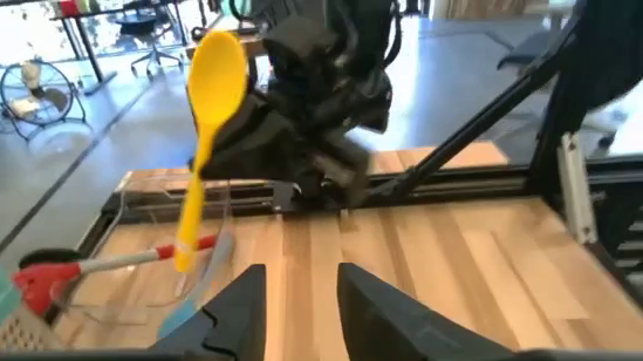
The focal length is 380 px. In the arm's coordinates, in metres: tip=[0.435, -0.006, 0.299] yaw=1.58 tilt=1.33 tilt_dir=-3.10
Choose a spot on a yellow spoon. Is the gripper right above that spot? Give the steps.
Yellow spoon: at (205, 140)
Where the gripper would land: below the image
Error right in the image ~ -0.065 m
Error up in the image ~ 0.193 m
Image right, in the arm's axes = (cos(yaw), sin(yaw)) = (cos(1.58), sin(1.58)) = (-0.009, 1.000)
Image up, in the arm's axes = (-sin(yaw), cos(yaw)) = (-1.000, -0.009)
Move = error right * image right + error up * image up = -0.065 * (-0.009, 1.000) + 0.193 * (-1.000, -0.009) = (-0.192, -0.067) m
New position = tip + move = (0.435, -0.006) + (-0.192, -0.067) = (0.243, -0.073) m
Length of the move = sqrt((-0.192)**2 + (-0.067)**2) = 0.203 m
Lined up (within 0.02 m)? 0.203 >= 0.02, so no
